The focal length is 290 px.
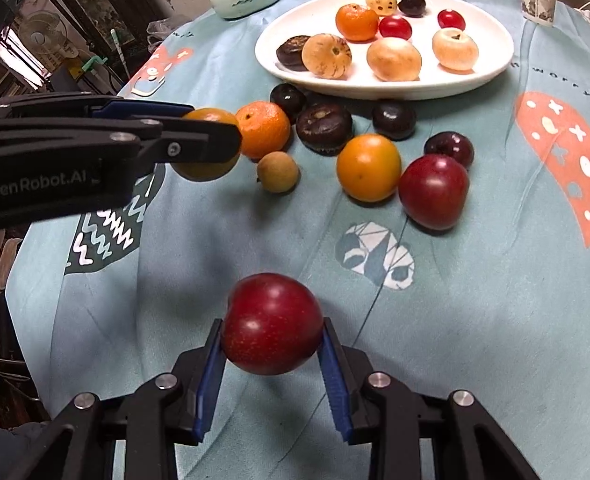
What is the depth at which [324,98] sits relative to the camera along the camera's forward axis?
21.9cm

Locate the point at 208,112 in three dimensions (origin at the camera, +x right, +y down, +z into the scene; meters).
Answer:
(-0.041, -0.062, 0.124)

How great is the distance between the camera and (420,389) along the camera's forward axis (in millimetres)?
117

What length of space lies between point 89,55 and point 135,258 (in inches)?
83.92

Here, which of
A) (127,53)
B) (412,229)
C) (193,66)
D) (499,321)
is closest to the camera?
(499,321)

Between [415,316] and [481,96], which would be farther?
[481,96]

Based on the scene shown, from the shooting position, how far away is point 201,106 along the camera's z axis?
0.28 metres

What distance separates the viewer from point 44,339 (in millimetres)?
205

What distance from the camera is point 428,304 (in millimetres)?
134

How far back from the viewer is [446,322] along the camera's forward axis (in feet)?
0.42

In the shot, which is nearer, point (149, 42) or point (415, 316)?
point (415, 316)

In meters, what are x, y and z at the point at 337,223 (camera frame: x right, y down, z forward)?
(0.025, -0.010, 0.170)

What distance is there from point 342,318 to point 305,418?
0.183 feet

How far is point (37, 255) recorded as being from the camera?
0.911 ft

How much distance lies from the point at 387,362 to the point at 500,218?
10.6cm

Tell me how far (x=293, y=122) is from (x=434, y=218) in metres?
0.14

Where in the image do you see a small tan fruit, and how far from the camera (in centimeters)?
[278,171], 17.7 centimeters

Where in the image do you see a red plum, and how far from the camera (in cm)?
(273,323), 9.4 cm

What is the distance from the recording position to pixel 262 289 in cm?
10.1
